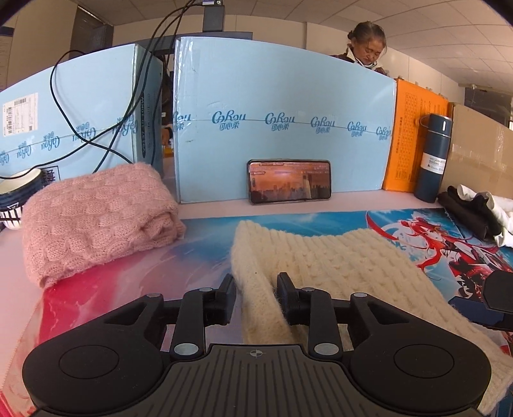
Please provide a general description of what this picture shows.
A black two-fingered gripper is positioned at a cream-coloured cloth on a colourful illustrated mat, with a folded pink fabric, a phone, a dark bottle and several boxes around it, and a person visible in the background.

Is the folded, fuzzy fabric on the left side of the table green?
No, the folded fabric on the left is pink.

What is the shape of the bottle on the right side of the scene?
Upright and cylindrical.

The phone near 288,181 width?
About 7.3 cm, judging by the image.

Pick the farther one: the folded pink knit near 96,221 or the dark bottle near 433,157.
That would be the dark bottle.

